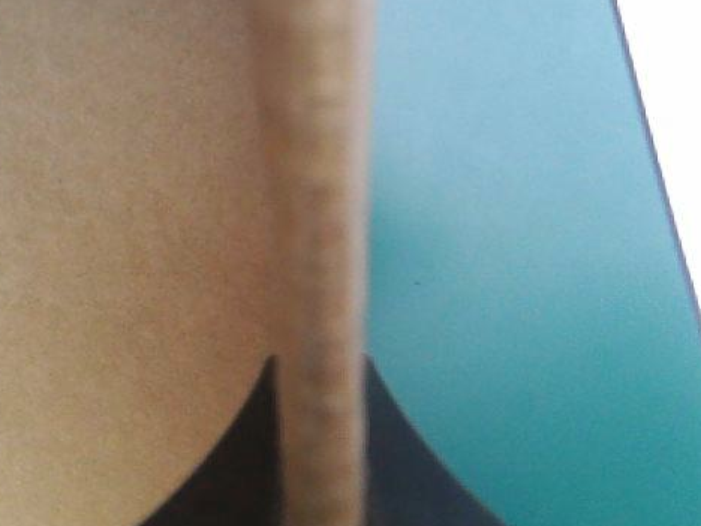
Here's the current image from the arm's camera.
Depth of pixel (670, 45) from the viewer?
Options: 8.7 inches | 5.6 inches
8.7 inches
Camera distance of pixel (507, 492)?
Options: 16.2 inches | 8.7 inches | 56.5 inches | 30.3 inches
8.7 inches
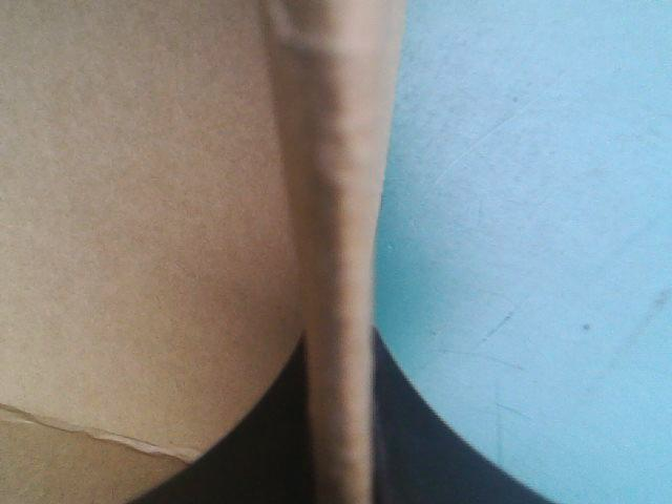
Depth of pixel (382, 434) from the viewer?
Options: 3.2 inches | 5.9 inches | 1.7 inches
3.2 inches
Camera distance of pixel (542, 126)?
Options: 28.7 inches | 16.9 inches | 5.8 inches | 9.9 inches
9.9 inches
